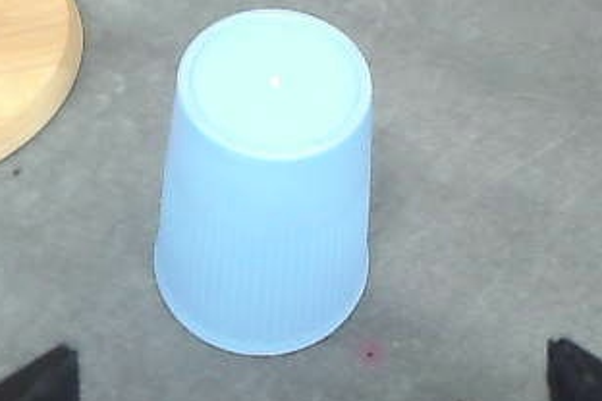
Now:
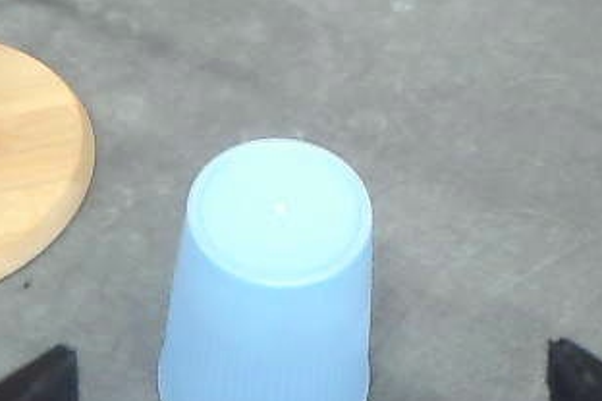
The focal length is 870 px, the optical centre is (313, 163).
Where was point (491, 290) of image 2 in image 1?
[492, 174]
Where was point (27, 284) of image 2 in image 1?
[17, 171]
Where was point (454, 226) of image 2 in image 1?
[455, 111]
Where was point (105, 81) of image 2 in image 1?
out of view
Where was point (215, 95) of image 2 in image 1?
out of view
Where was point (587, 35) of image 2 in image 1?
out of view
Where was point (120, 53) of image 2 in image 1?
out of view
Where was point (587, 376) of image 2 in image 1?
on the gripper
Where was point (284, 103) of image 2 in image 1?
out of view
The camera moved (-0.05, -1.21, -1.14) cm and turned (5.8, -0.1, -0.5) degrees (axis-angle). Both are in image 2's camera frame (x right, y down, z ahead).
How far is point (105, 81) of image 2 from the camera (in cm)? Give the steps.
In image 1: out of view, so can't triangulate
Estimated depth ≈ 44.0 cm
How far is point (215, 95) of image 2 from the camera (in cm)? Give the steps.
In image 1: out of view, so can't triangulate
Estimated depth ≈ 44.1 cm
